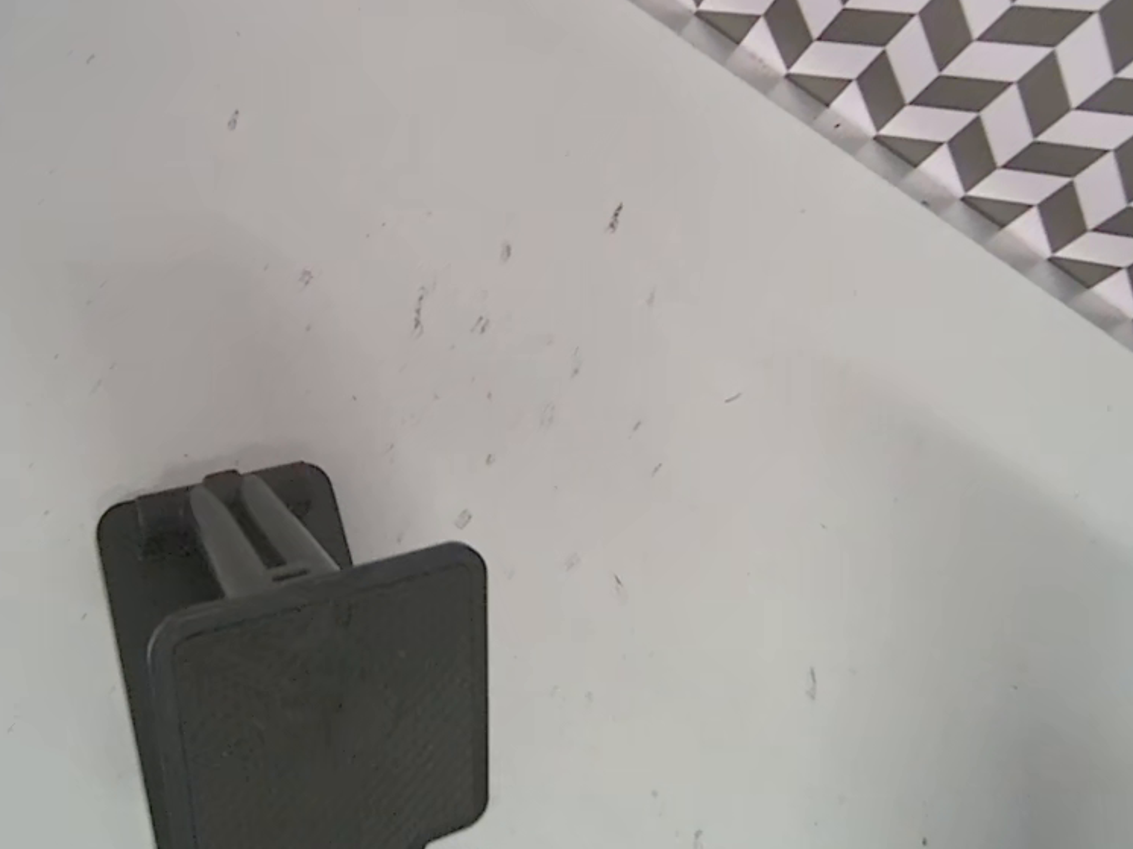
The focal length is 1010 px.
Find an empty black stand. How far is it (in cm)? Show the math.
Pixel: (322, 760)
Endpoints: (145, 793), (488, 727)
Apparent size = √((488 − 145)² + (793 − 727)²) = 349 px
Real size ≈ 7.4 cm
Distance from the camera = focal length × real size ÷ apparent size = 1010 × 7.4 ÷ 349 = 21.4 cm
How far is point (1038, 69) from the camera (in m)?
0.424
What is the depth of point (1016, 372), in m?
0.438
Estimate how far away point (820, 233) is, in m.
0.430
